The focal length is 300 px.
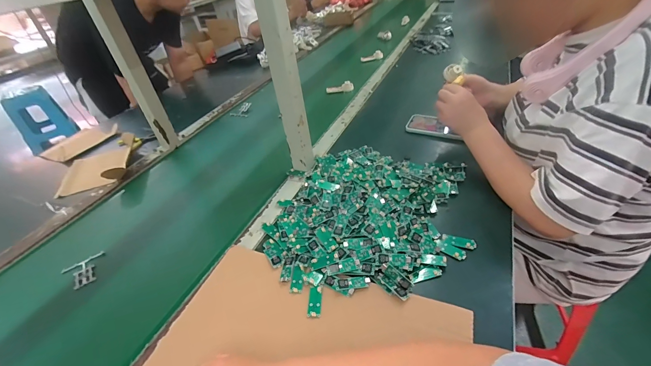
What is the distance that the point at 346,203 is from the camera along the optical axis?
544 mm

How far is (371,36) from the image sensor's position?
5.094 ft

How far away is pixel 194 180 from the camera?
0.828m

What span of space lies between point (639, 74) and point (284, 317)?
57.8cm

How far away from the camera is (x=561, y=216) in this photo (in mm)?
472

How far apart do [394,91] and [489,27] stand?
0.357 metres

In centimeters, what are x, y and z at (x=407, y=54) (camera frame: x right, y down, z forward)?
(34.1, -53.2, 124.6)

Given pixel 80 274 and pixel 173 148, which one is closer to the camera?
pixel 80 274

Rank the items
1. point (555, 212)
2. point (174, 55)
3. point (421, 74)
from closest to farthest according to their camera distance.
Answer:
point (555, 212) → point (421, 74) → point (174, 55)

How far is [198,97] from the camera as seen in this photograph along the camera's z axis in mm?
1299

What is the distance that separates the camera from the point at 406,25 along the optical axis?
159.9 cm

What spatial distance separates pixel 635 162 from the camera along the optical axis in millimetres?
422

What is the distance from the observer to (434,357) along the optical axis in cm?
31.6

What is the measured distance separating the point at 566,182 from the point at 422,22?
4.588 feet

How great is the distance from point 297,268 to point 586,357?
3.871 ft

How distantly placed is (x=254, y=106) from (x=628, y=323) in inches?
57.23

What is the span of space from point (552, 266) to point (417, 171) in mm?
339

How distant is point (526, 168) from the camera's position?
0.526 metres

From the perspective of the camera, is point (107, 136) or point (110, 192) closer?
point (110, 192)

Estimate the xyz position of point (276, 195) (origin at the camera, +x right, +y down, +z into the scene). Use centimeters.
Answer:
(-10.3, 2.6, 63.7)

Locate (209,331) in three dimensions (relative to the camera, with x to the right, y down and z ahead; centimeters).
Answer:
(-16.4, 21.0, 42.4)

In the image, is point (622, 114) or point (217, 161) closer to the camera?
point (622, 114)

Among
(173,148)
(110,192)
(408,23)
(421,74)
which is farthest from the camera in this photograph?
(408,23)
